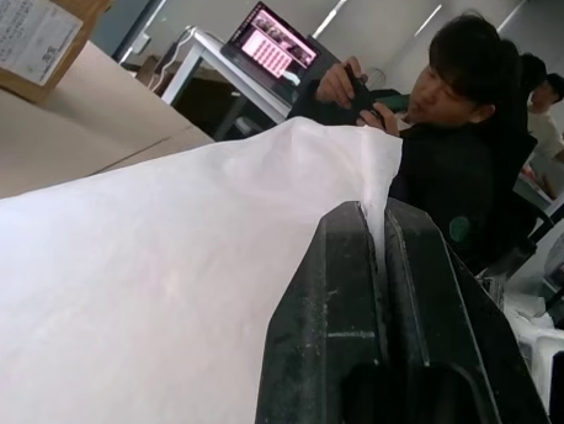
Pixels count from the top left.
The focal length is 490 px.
The surface at [173, 290] sits 10 cm from the camera.
The surface at [57, 293] and the surface at [344, 264] differ in depth, and the closer of them is the surface at [344, 264].
The distance between the lens and the surface at [467, 330] is 6 cm.
